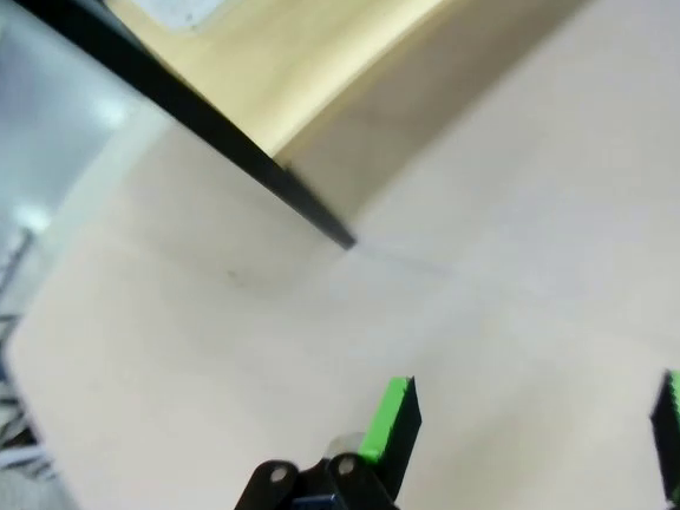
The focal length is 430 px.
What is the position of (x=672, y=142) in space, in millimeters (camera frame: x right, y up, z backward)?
(376, 137, -370)

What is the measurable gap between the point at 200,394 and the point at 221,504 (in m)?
0.086

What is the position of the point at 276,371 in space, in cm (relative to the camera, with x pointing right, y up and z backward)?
(-4.7, -8.4, -30.0)

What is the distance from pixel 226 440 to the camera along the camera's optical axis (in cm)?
28.5

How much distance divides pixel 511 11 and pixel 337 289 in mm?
364

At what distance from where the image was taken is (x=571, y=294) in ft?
1.063

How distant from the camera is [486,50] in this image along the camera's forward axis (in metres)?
0.378

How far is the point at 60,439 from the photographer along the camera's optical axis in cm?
27.4

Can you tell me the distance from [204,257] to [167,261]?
3.1cm

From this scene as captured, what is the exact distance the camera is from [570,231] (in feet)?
1.105

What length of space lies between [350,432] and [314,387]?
42 millimetres

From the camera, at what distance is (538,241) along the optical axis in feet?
1.094

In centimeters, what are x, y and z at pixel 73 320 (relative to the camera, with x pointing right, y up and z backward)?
(-21.9, -5.0, -30.0)

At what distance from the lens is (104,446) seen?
0.276 metres

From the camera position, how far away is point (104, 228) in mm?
318

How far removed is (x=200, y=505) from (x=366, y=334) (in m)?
0.185

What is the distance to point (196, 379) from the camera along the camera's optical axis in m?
0.295

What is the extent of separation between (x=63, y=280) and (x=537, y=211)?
0.408 m
